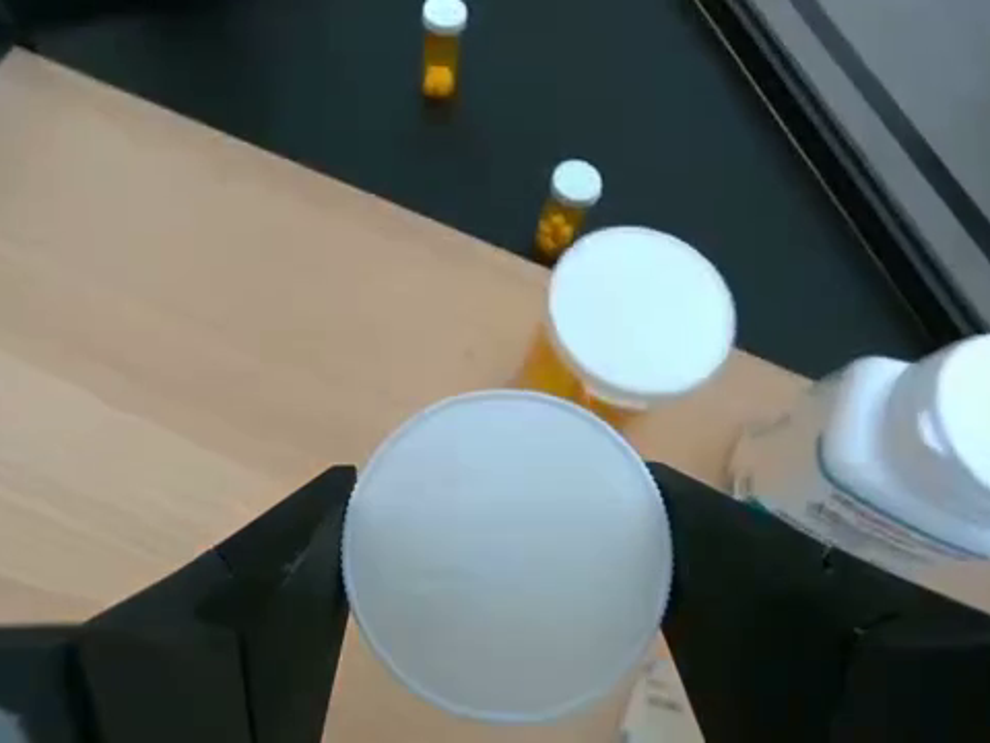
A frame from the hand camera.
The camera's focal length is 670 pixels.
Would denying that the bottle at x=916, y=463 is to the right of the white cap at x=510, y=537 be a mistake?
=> yes
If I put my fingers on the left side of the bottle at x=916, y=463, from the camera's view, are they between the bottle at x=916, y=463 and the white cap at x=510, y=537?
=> yes
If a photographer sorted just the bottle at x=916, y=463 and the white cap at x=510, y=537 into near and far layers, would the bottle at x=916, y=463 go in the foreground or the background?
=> the background
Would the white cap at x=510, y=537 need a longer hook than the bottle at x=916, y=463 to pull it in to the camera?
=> no
